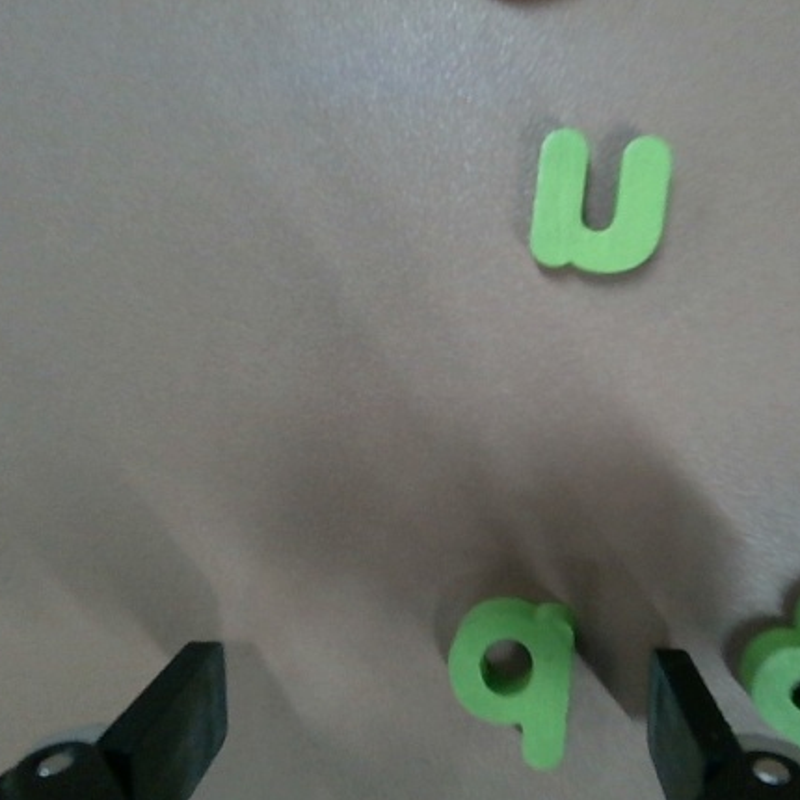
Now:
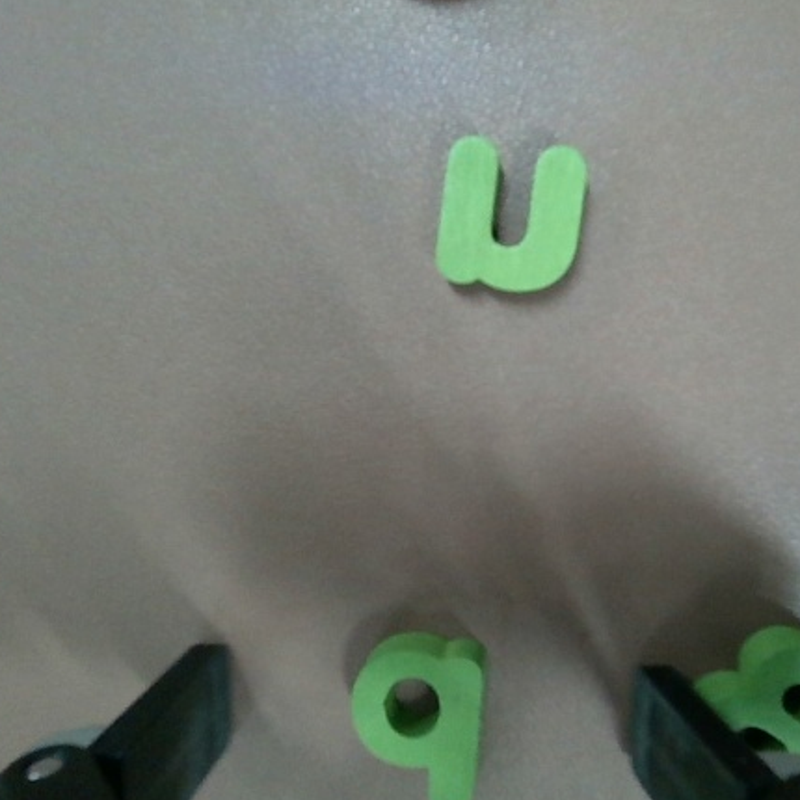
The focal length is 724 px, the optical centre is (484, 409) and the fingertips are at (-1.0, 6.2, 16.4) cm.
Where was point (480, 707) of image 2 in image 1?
[570, 666]
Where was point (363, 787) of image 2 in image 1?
[456, 746]
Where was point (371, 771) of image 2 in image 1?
[464, 730]
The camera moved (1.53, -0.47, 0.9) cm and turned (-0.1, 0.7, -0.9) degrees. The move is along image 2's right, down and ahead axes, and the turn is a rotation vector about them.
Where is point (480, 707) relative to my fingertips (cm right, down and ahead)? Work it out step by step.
In image 1: (570, 666)
Lens distortion: small
Corrected for the turn = (570, 666) rotated by (0.1, -0.7, 0.9) degrees = (557, 665)
Parallax in x = 557 - 480 = 77 px
Pixels from centre = 557 - 484 = 73 px
Depth = (focal length × move right - pixels from centre × move ahead) / parallax = (724 × 1.53 - 73 × 0.9) / 77 = (1107.72 - 65.7) / 77 = 1042.02 / 77 = 13.5 cm
Right of the camera = (x - centre x) × depth / focal length = (480 - 484) × 13.5 / 724 = -0.1 cm
Down from the camera = (y - centre y) × depth / focal length = (707 - 409) × 13.5 / 724 = 5.6 cm
From the fingertips = (right, down, depth) - fingertips = (-0.1, 5.6, 13.5) - (-1.0, 6.2, 16.4) = (0.9, -0.6, -2.9) cm
Between the fingers? maybe
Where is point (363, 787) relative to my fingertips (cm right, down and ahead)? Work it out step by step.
In image 1: (456, 746)
Lens distortion: small
Corrected for the turn = (456, 746) rotated by (0.1, -0.7, 0.9) degrees = (442, 744)
Parallax in x = 442 - 363 = 79 px
Pixels from centre = 442 - 484 = -42 px
Depth = (focal length × move right - pixels from centre × move ahead) / parallax = (724 × 1.53 - (-42) × 0.9) / 79 = (1107.72 - (-37.8)) / 79 = 1145.52 / 79 = 14.5 cm
Right of the camera = (x - centre x) × depth / focal length = (363 - 484) × 14.5 / 724 = -2.4 cm
Down from the camera = (y - centre y) × depth / focal length = (787 - 409) × 14.5 / 724 = 7.6 cm
From the fingertips = (right, down, depth) - fingertips = (-2.4, 7.6, 14.5) - (-1.0, 6.2, 16.4) = (-1.4, 1.4, -1.9) cm
Between the fingers? maybe
